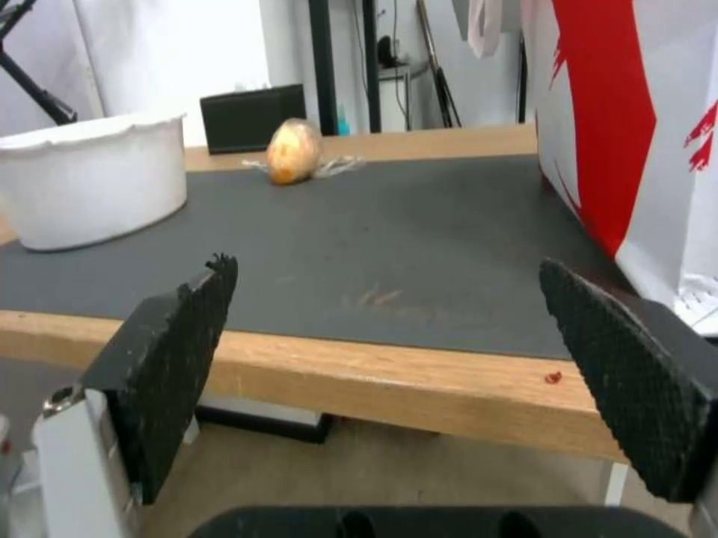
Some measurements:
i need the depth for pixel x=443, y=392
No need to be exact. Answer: Around 0.20 meters
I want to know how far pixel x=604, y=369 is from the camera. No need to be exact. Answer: Around 0.09 meters
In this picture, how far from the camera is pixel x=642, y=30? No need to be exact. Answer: Around 0.19 meters
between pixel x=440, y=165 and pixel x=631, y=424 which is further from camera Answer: Pixel x=440, y=165
